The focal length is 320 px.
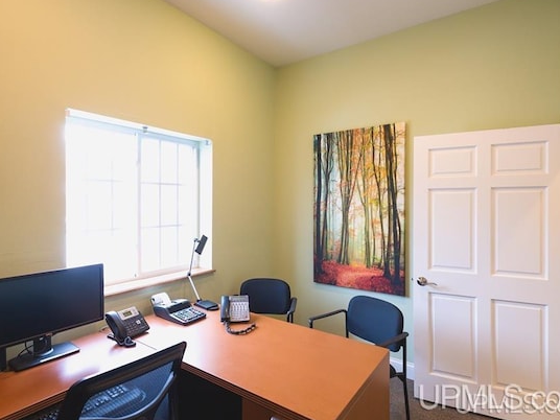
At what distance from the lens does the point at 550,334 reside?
7.13 ft

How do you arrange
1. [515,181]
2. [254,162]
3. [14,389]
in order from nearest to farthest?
[14,389], [515,181], [254,162]

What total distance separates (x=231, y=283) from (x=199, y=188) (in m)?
0.94

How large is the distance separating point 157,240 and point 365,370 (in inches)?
70.4

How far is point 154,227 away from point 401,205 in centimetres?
208

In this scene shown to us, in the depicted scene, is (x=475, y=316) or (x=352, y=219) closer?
(x=475, y=316)

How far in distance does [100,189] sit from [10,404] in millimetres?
1317

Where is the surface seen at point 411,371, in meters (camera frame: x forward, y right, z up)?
(2.76, 1.11, -1.38)

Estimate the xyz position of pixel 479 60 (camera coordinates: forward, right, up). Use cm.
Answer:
(250, 153, 116)

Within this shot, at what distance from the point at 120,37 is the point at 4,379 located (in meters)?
2.02

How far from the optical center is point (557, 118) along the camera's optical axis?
7.46 feet

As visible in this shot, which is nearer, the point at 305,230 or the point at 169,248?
the point at 169,248

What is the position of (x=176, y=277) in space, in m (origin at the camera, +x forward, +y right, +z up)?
(2.44, -0.82, -0.53)

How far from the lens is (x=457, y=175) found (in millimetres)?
2416

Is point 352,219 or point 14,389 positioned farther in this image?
point 352,219

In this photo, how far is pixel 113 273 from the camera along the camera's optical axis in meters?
2.19

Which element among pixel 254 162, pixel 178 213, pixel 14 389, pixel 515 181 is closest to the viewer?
pixel 14 389

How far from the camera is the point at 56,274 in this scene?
1.58 m

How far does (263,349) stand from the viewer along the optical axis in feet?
5.55

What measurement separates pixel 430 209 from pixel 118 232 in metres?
2.37

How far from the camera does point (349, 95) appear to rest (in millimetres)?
3039

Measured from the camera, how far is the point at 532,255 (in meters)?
2.22

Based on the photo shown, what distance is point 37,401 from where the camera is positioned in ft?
3.92
